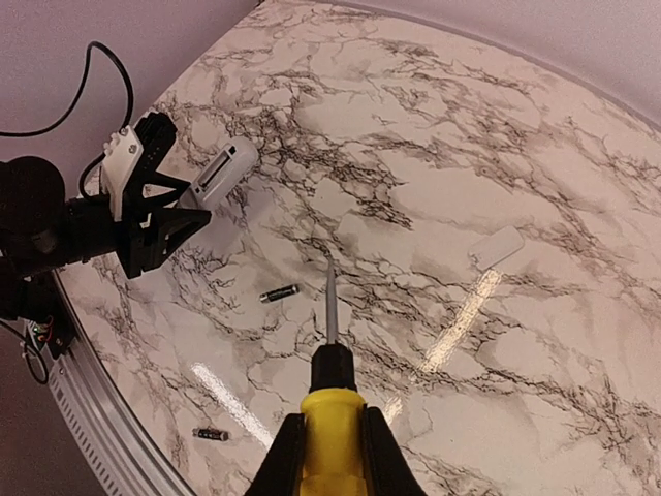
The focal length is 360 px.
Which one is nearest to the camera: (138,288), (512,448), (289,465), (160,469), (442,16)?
(289,465)

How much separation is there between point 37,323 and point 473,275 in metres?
0.635

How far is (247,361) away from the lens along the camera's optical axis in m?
0.361

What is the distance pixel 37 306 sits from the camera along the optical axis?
441 millimetres

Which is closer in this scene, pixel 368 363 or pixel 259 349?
pixel 368 363

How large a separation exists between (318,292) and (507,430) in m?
0.234

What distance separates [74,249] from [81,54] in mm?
481

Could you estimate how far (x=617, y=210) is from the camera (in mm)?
302

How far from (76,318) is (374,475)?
1.848 feet

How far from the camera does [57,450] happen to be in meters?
0.382

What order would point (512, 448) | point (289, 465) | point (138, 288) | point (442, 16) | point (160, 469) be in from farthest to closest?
point (442, 16)
point (138, 288)
point (160, 469)
point (512, 448)
point (289, 465)

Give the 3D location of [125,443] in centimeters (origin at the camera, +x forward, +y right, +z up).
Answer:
(36.0, -25.2, -25.4)

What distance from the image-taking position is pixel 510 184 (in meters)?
0.351

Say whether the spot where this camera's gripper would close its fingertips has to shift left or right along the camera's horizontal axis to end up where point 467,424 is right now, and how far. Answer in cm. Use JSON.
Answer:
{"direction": "right", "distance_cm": 13.0}

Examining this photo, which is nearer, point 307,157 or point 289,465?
point 289,465

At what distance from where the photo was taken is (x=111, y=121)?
1.994 feet

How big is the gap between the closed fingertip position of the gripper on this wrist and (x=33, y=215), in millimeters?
222

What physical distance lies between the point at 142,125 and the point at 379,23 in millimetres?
448

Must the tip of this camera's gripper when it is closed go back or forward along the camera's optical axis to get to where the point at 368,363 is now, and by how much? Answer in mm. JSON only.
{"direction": "forward", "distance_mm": 234}

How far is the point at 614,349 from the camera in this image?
0.257 metres

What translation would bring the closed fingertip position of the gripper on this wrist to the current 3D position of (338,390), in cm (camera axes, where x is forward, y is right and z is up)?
(-0.4, 0.2, 1.3)

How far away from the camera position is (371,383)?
0.319 meters

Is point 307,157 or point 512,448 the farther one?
point 307,157

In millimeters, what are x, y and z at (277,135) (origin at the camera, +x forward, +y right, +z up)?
(468, -61, 149)

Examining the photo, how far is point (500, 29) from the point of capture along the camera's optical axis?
0.420 m

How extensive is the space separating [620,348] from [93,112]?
88.1 cm

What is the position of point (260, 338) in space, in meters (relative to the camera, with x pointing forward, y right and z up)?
(0.367, -0.065, -0.099)
